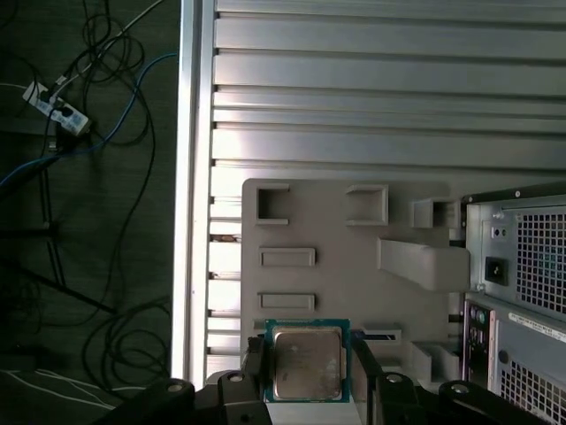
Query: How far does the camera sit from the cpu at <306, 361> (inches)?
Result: 5.9 inches from the camera.
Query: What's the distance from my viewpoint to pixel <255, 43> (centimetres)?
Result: Roughly 37.4 centimetres.
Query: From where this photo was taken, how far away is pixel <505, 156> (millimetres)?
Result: Approximately 376 millimetres.
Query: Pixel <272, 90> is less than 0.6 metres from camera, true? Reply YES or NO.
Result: YES.
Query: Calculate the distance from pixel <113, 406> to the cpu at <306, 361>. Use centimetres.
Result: About 135.9 centimetres, straight-line.
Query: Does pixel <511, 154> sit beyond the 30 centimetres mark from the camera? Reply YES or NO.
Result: YES.
